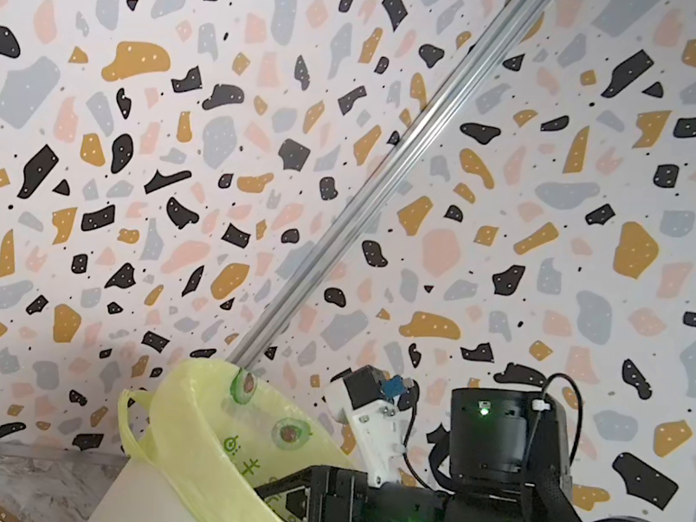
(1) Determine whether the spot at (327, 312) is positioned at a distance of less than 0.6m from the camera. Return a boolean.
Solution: false
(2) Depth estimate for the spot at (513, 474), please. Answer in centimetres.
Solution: 43.4cm
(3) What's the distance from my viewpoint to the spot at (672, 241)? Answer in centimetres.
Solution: 79.2cm
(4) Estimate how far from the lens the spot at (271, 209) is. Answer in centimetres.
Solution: 81.6cm
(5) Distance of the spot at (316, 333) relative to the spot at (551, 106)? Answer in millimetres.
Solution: 403mm
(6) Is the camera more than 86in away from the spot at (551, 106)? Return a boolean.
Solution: false
